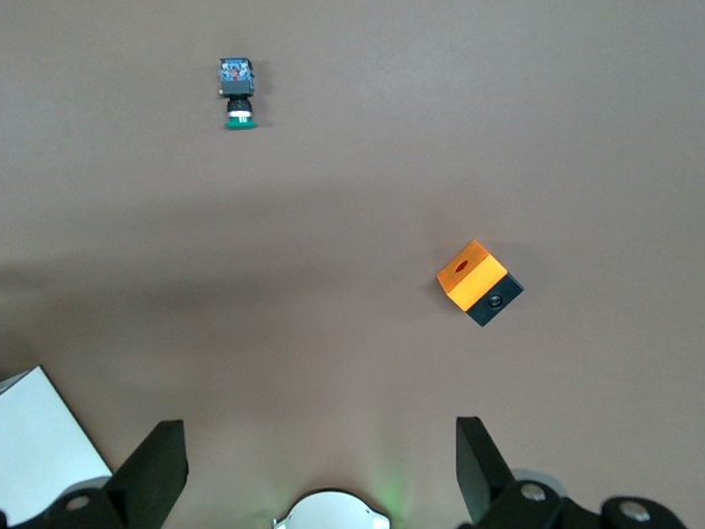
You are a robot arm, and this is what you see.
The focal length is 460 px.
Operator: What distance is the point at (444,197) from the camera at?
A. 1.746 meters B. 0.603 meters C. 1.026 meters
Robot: B. 0.603 meters
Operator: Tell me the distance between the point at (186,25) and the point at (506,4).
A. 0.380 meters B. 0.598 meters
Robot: A. 0.380 meters
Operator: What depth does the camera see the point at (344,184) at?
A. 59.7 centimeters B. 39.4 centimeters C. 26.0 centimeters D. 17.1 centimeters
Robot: A. 59.7 centimeters
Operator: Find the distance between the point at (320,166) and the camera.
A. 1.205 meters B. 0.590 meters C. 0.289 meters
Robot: B. 0.590 meters
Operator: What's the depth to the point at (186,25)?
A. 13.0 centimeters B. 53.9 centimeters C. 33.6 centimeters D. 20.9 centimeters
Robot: B. 53.9 centimeters
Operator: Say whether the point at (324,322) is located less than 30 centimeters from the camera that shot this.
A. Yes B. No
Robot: B. No
